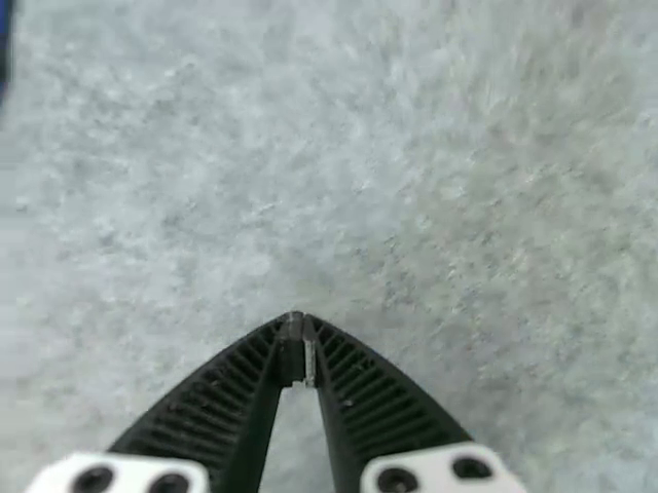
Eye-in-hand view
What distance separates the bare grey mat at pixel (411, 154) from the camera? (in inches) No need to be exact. around 5 in
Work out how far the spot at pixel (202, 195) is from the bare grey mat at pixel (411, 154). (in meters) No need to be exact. around 0.06 m
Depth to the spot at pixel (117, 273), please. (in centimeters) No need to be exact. around 12 cm
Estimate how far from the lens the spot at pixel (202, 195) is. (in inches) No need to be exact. around 5 in
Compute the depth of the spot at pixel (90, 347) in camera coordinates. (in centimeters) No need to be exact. around 13 cm
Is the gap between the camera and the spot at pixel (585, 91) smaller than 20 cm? yes
